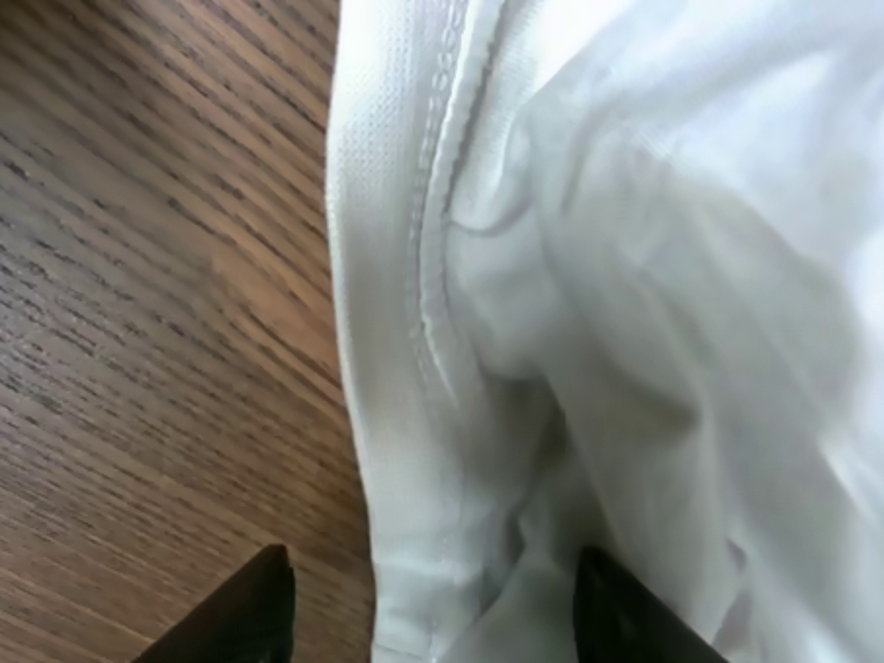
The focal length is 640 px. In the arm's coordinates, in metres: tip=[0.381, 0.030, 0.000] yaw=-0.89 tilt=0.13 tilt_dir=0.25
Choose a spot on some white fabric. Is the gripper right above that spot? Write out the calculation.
White fabric: pixel (697, 208)
Spot straight below the gripper: (430, 535)
Gap right in the image ≈ 0.036 m
Gap up in the image ≈ 0.054 m
Image right, in the arm's axes = (cos(yaw), sin(yaw)) = (cos(-0.89), sin(-0.89)) = (0.629, -0.777)
Image up, in the arm's axes = (-sin(yaw), cos(yaw)) = (0.777, 0.629)
Move = gap right × image right + gap up × image up = 0.036 × (0.629, -0.777) + 0.054 × (0.777, 0.629) = (0.065, 0.006) m
New position = tip + move = (0.381, 0.030) + (0.065, 0.006) = (0.446, 0.036) m
Distance to move = √(0.065² + 0.006²) = 0.065 m
Lined up (within 0.02 m)? 0.065 ≥ 0.02, so no
